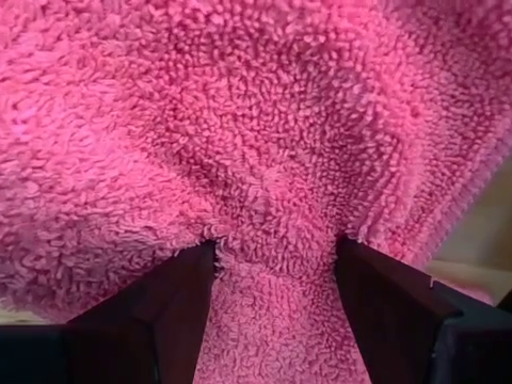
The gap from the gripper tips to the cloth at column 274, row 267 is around 6mm.
